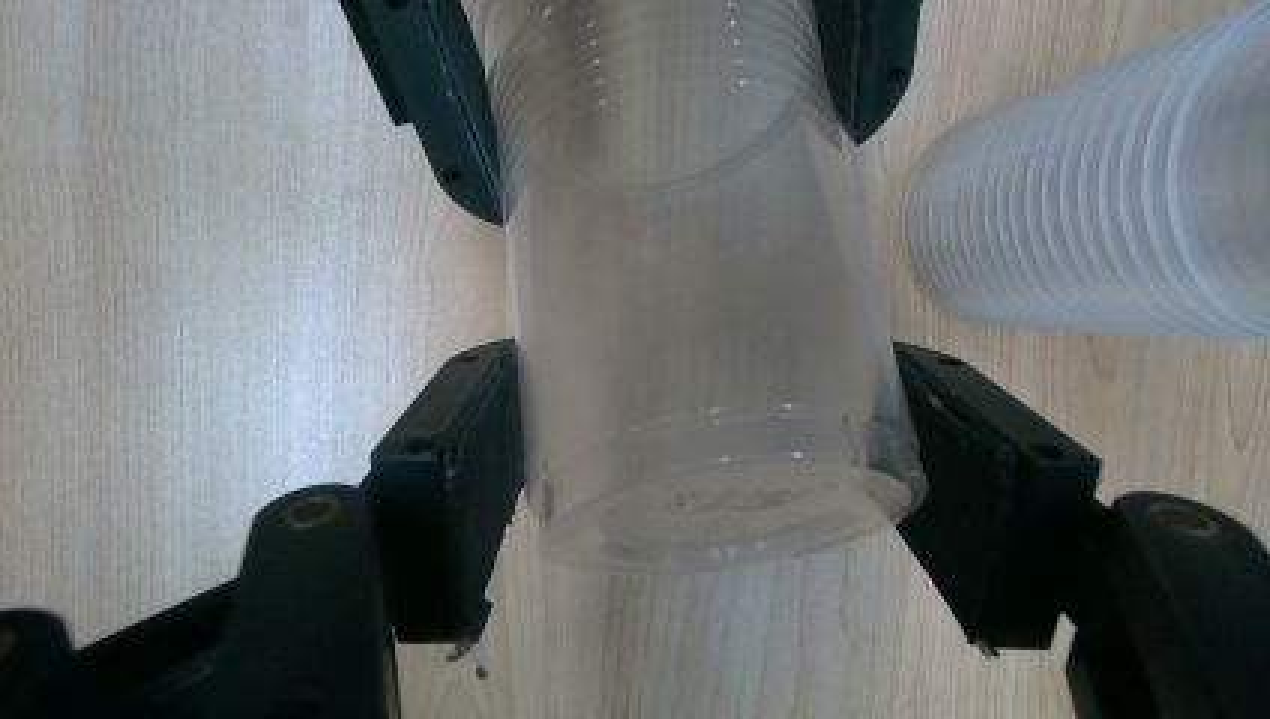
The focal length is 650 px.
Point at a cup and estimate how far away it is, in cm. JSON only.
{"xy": [720, 447], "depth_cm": 6.8}
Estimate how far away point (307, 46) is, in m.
0.178
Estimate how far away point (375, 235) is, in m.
0.186
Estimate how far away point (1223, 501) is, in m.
0.247
